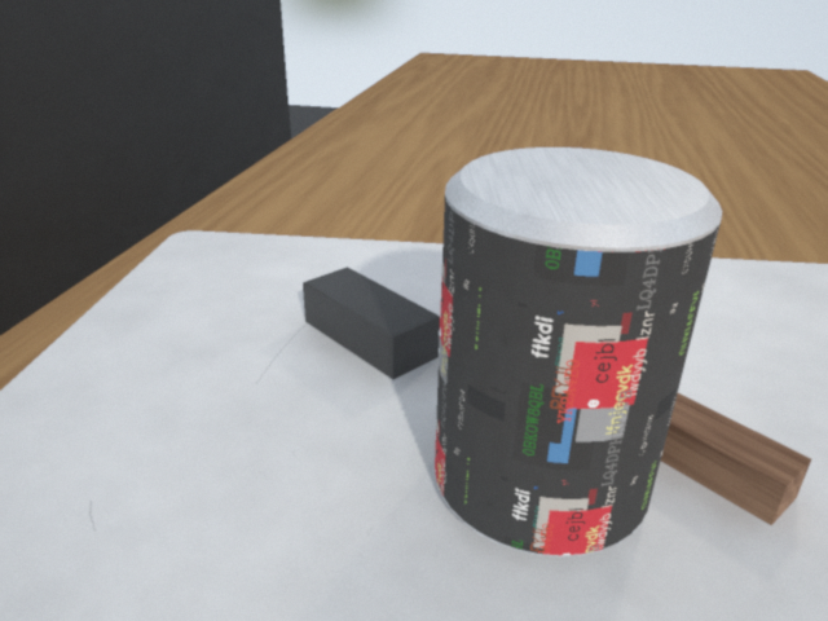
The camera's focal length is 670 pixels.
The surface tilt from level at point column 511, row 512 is 90°.
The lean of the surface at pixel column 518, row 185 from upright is 90°.
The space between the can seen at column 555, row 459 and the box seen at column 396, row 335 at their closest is 4.3cm.
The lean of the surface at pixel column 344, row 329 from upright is 0°.
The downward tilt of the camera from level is 29°.
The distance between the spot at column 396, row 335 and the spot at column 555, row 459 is 11.0cm.
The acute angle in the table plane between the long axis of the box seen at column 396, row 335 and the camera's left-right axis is 48°.
